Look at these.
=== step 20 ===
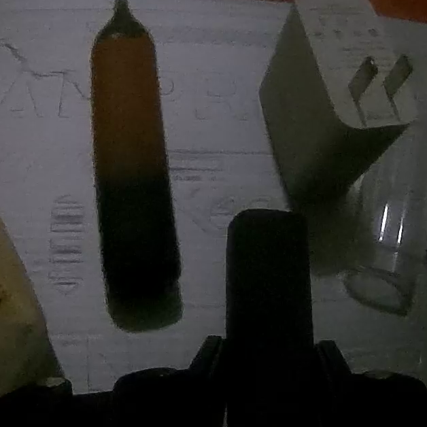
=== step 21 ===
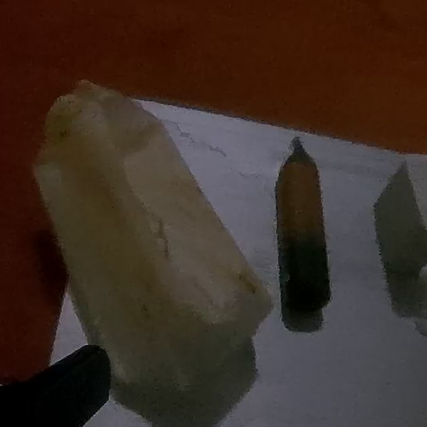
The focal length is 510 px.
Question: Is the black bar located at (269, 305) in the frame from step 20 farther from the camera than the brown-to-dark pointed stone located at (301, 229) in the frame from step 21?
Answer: no

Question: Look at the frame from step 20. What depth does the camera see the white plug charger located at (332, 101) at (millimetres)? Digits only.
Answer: 143

